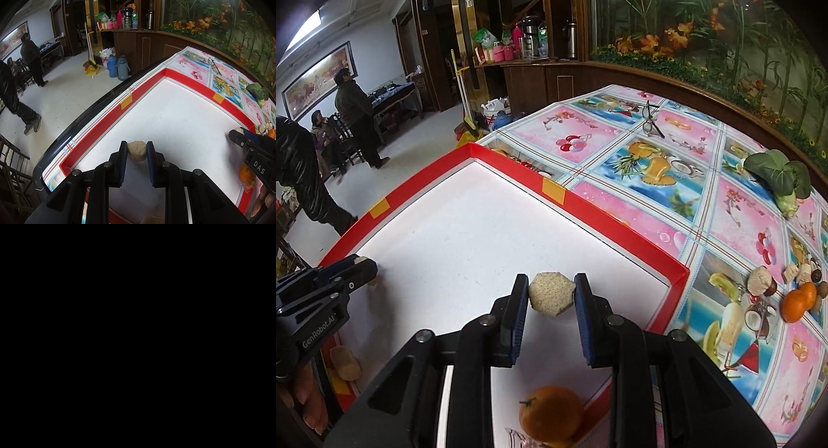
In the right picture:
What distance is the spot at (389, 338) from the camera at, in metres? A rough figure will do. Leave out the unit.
0.11

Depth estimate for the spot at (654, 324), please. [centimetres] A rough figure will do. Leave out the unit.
11

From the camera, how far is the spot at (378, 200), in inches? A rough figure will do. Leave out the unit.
56

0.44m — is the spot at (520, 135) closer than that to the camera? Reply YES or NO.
YES

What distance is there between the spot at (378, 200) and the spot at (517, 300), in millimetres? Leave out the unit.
2021

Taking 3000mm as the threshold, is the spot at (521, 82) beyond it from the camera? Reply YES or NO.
NO

